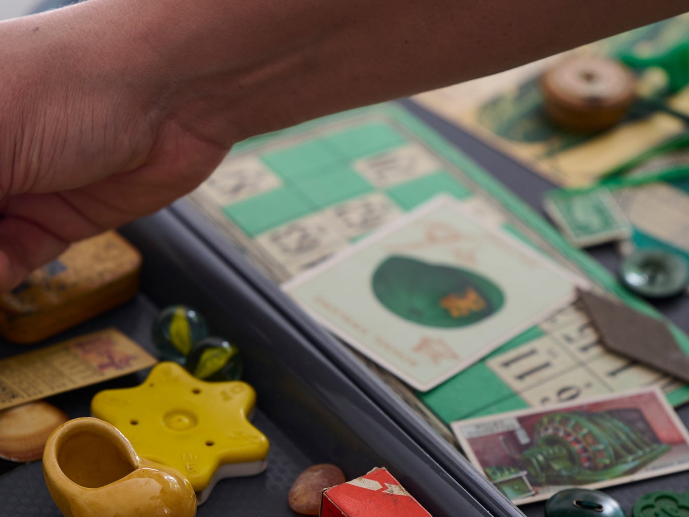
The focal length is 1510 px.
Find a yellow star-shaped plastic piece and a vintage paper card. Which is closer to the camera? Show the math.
Yellow star-shaped plastic piece: pixel (187, 425), depth ~ 40.1 cm
Vintage paper card: pixel (433, 292), depth ~ 47.3 cm
Depths: 40.1 < 47.3
Answer: yellow star-shaped plastic piece
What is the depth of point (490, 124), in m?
0.56
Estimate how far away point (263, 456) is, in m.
0.40
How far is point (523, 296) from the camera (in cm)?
47.1
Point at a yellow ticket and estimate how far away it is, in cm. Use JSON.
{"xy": [44, 373], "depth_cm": 41.9}
